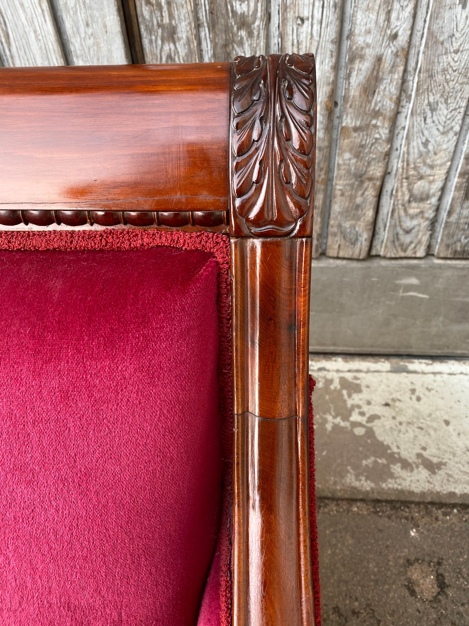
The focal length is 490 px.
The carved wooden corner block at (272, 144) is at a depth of 35.2cm.
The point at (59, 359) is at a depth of 34.7cm.
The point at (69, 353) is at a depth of 34.7cm.
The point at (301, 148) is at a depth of 35.1cm.
